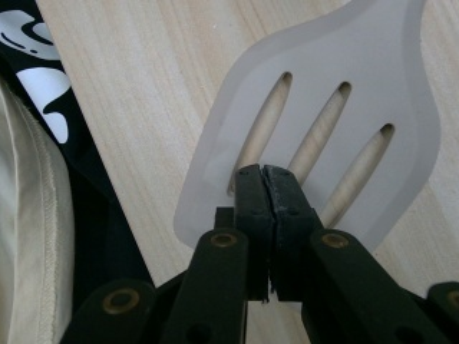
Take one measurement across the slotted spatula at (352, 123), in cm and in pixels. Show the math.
Actual size ≈ 8.0 cm
Opposite edges: (207, 121), (438, 125)
Size in the image = √((438 - 207)² + (125 - 121)²) = 231 px
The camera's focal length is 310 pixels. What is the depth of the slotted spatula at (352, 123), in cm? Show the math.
Distance = focal length × actual size / size in the image = 310 × 8.0 / 231 = 10.7 cm
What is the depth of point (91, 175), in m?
0.134
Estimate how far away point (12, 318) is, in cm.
14.0
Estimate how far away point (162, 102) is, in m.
0.119
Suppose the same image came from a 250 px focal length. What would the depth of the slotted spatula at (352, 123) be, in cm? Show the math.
Distance = focal length × actual size / size in the image = 250 × 8.0 / 231 = 8.7 cm
